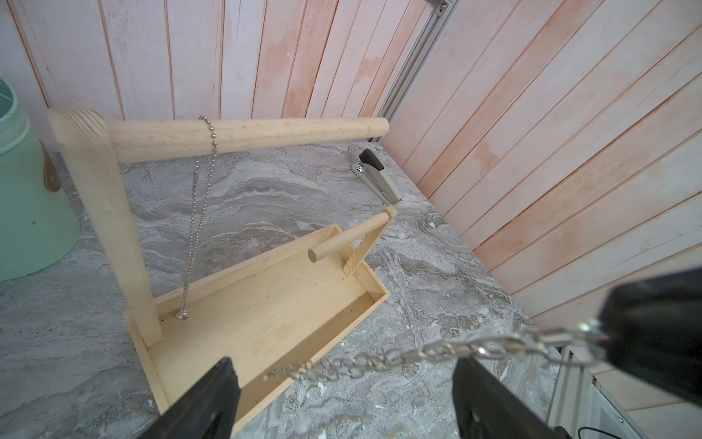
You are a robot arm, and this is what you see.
Q: How far does the high bar near column 289, row 133 lie from the point of view of this shot (inches)? Answer in JSON.
A: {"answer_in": 6.6}
Q: In terms of distance to the camera, which is greater: the low bar near column 349, row 237 or the jewelry display stand near column 265, row 315? Answer in JSON.
A: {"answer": "jewelry display stand"}
Q: Range to the surface at column 67, row 257 (inches)? Answer in JSON.
A: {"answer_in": 10.9}
Q: In this picture, how far from the camera is the surface at column 223, row 19 (inches)? Answer in JSON.
A: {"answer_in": 14.5}
Q: Along the viewing direction, how far away is the surface at column 551, row 40 (inches)? Answer in JSON.
A: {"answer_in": 19.3}
Q: What's the camera depth reading for the surface at column 292, row 54 (inches)? Answer in JSON.
A: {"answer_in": 18.5}
Q: From the camera, how far is the surface at column 205, row 49 (inches)? Answer in JSON.
A: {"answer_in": 15.0}
Q: What's the camera-distance offset of the surface at column 554, row 51 beyond the surface at column 109, row 257 (inches)? Answer in JSON.
A: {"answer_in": 13.6}
